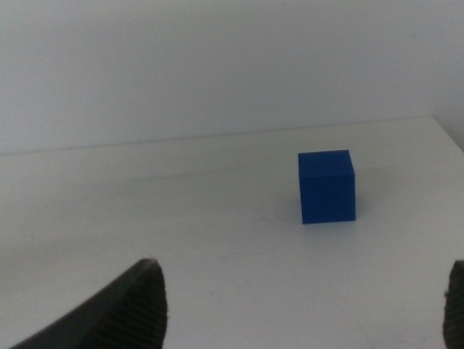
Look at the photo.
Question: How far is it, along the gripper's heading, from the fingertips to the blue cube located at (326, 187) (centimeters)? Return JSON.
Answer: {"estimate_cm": 30}

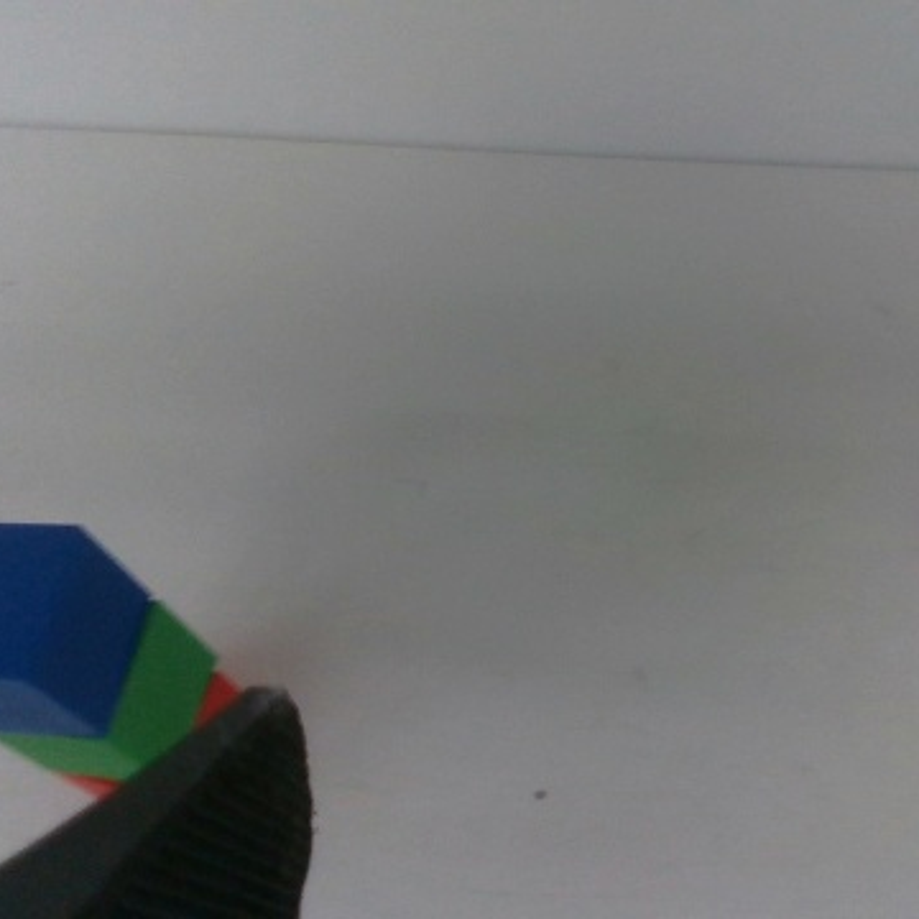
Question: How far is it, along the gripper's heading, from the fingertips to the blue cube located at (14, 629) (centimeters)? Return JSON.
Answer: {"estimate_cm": 20}

